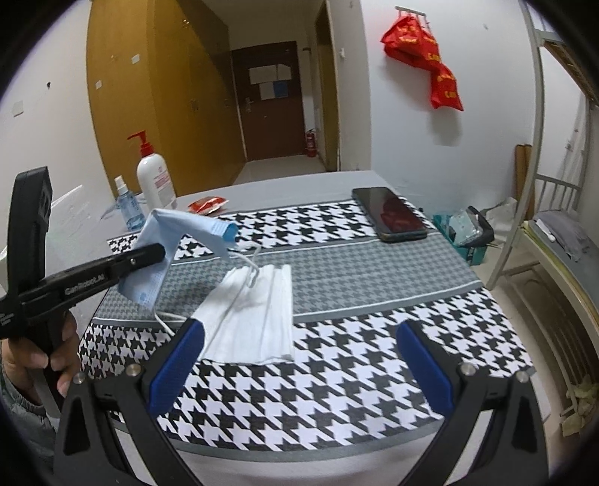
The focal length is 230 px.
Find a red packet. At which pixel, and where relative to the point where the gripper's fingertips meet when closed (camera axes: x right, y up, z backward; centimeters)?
(208,205), offset (-17.2, 12.9, -26.9)

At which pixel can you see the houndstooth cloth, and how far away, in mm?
(356,359), 173 mm

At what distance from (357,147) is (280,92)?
252.2 centimetres

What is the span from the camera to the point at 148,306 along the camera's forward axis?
18.0 cm

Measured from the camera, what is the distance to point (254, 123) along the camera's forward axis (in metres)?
3.29

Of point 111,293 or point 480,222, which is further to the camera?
point 480,222

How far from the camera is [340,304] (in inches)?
8.74

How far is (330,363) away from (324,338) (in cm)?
2.5

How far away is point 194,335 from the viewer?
3.77 inches

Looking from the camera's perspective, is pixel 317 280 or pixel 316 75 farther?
pixel 316 75

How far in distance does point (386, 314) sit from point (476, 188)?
69.00 inches

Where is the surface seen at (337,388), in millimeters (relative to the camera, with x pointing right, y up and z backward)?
(29, -104, -155)

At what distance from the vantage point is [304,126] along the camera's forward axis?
3364 mm

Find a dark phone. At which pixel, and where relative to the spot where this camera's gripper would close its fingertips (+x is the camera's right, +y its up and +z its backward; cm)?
(389,215), offset (13.5, 9.6, -19.6)

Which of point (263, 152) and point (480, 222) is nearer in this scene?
point (480, 222)

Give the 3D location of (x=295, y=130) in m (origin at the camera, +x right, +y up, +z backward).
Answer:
(-0.068, 2.048, -3.402)

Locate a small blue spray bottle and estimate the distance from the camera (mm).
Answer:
(127, 204), 389 mm

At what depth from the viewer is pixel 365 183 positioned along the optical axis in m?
0.46

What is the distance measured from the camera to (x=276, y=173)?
9.675ft

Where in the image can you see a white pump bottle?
(155, 180)

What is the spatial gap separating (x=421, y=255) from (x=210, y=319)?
0.856 ft

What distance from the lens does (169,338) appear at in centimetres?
20.0

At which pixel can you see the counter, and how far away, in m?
[337, 269], 0.263 m
